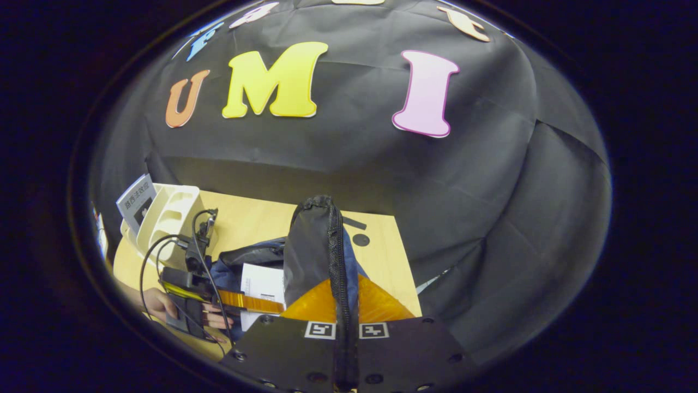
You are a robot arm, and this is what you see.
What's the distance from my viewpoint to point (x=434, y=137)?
42.0 cm

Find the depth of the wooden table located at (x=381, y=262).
50.5 cm

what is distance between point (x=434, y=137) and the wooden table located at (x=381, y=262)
43.7 cm

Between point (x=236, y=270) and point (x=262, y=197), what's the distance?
38.6 cm

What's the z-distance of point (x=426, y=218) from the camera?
62.2 cm

